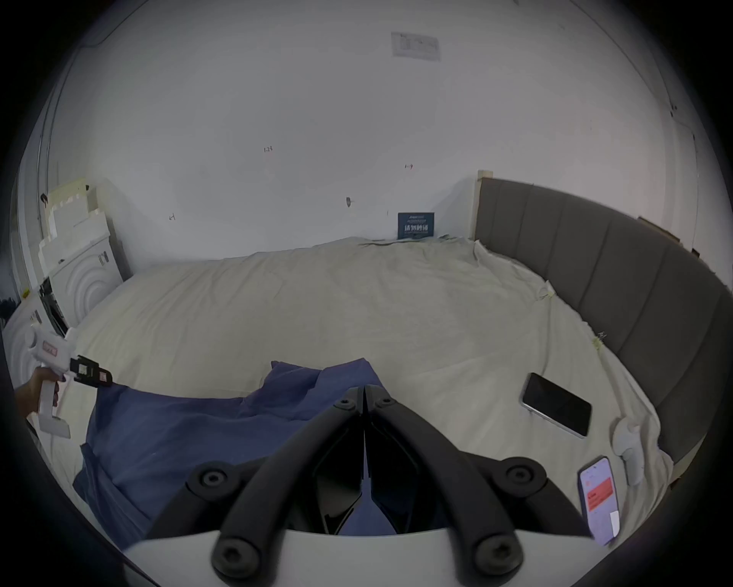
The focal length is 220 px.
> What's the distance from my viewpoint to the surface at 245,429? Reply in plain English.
The z-distance from the camera to the surface at 245,429 is 24.2 cm.
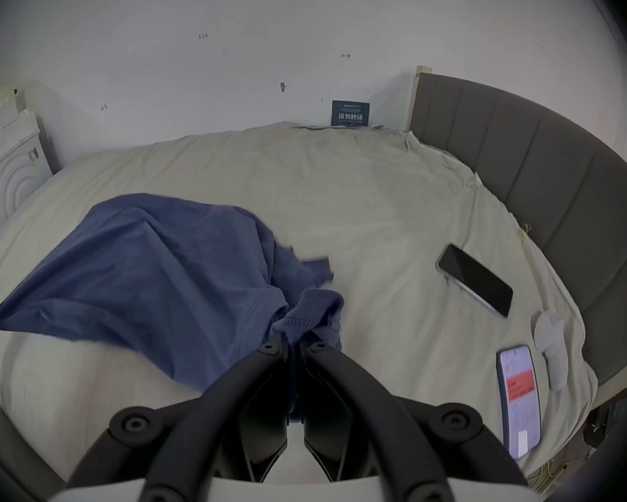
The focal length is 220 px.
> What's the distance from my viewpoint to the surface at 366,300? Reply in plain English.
The z-distance from the camera to the surface at 366,300 is 27.3 cm.
